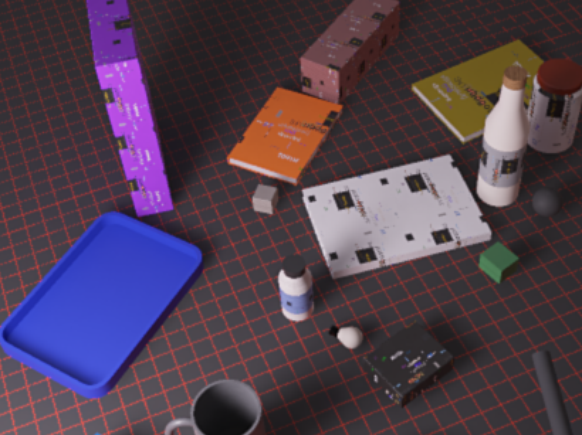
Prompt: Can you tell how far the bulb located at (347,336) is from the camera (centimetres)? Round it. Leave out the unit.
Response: 122

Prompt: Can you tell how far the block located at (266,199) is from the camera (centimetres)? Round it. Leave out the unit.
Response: 138

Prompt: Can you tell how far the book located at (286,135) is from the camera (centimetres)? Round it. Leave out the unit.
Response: 148

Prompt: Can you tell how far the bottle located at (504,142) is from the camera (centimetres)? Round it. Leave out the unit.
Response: 128

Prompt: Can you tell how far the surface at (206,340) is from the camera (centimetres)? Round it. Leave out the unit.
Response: 126

